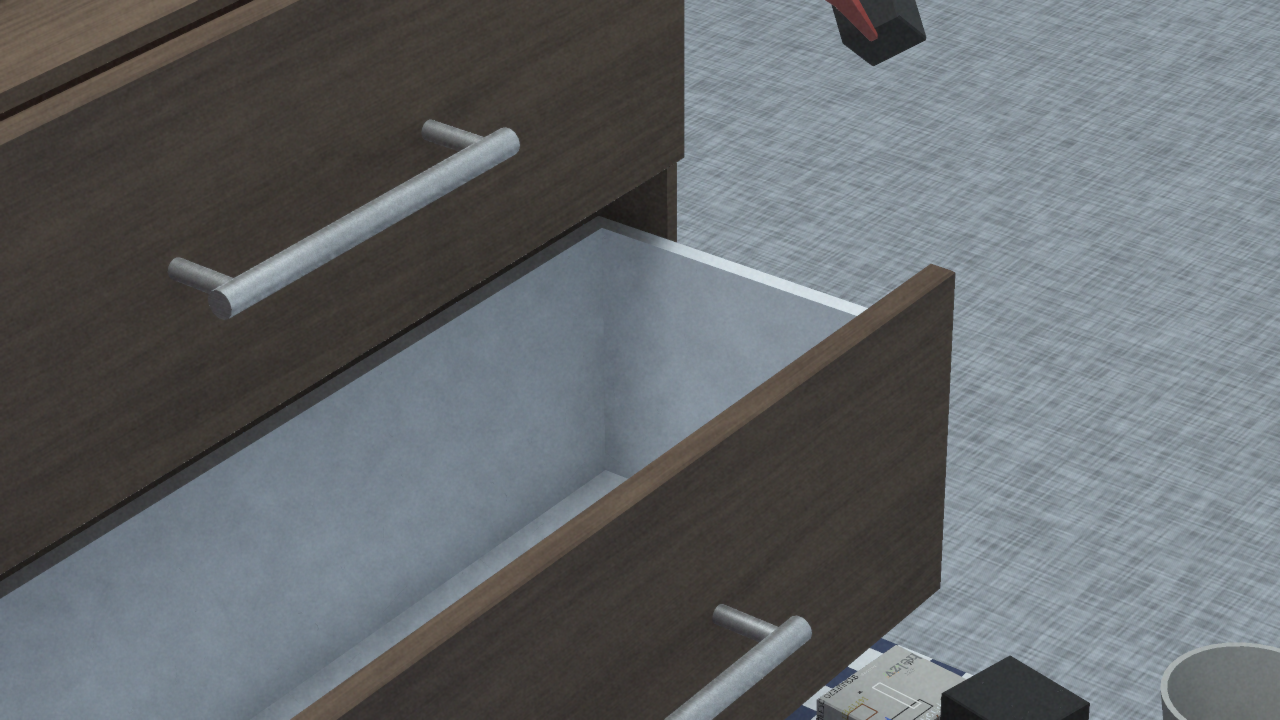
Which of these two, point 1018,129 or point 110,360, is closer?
point 110,360

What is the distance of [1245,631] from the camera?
3103mm

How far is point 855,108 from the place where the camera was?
4.115 meters

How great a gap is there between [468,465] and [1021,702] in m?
0.289

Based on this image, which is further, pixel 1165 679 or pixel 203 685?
pixel 1165 679

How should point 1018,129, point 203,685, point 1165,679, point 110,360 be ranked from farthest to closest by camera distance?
point 1018,129
point 1165,679
point 203,685
point 110,360

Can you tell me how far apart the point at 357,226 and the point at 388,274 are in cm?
8.2

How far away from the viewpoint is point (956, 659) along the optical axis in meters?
3.066

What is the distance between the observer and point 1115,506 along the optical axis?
129.82 inches

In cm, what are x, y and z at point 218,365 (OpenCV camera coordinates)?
(-14.9, 0.2, 113.9)

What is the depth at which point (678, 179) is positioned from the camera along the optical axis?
3.945 meters

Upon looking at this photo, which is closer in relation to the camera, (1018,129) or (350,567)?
(350,567)

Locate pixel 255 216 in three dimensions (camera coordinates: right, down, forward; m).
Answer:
(-0.135, -0.050, 1.131)

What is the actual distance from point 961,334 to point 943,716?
2.157 m

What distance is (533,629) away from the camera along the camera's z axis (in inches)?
43.54

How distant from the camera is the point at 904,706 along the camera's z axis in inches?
60.21

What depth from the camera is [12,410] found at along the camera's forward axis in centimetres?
105.9

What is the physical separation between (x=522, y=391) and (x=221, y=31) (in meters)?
0.316

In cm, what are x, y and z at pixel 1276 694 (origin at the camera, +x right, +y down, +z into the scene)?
(29.2, 15.3, 147.8)

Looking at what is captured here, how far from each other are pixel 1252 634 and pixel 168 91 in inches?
86.06

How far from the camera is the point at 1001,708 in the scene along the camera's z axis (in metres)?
1.455

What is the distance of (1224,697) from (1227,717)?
1.1cm

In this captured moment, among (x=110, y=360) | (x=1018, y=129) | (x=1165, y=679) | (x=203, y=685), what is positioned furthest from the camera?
(x=1018, y=129)
